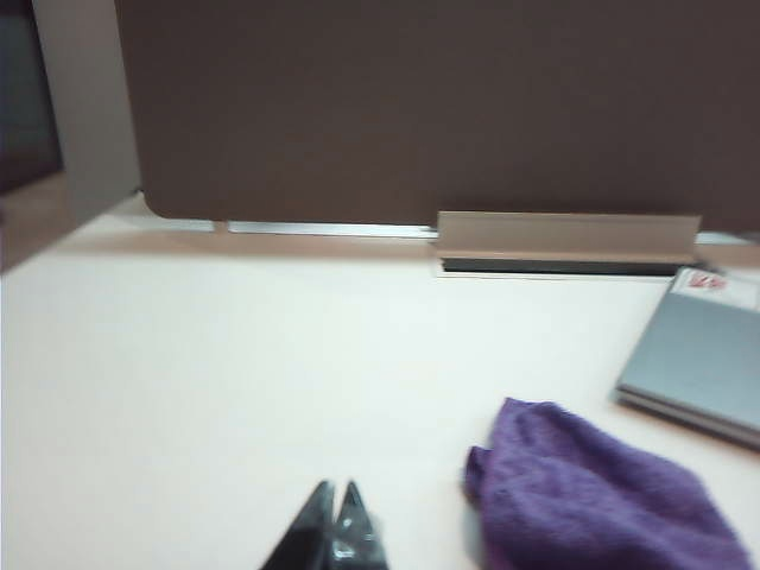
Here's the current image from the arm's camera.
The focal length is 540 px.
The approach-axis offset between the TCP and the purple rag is 14.2 centimetres.
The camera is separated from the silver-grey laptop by 44.6 centimetres.
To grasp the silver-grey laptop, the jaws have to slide right.
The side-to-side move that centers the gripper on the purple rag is 10.6 centimetres to the right.
